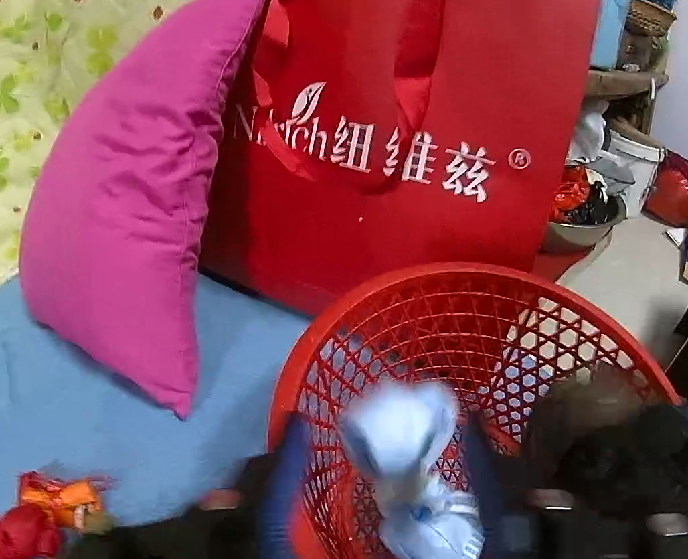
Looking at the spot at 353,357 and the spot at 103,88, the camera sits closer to the spot at 353,357.
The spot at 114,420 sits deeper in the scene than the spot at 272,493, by 9.1 in.
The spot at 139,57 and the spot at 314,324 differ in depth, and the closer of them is the spot at 314,324.
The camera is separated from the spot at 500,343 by 11.2 in.
